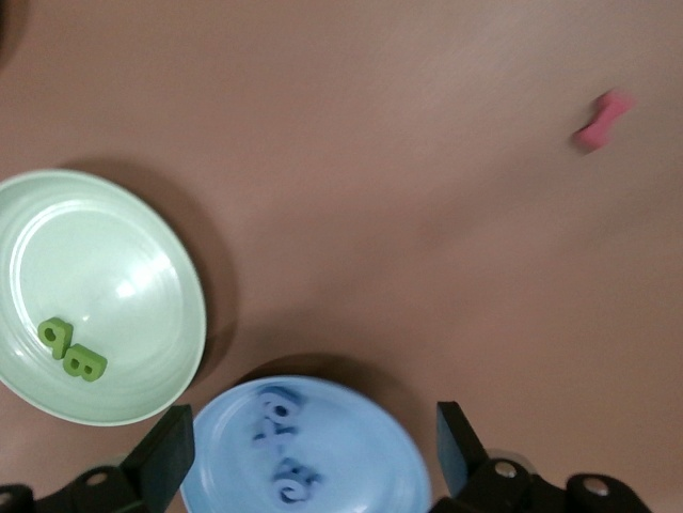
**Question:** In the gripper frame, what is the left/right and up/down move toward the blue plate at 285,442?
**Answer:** Left: 1.4 in / down: 4.2 in.

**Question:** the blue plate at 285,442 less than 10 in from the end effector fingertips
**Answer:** Yep.

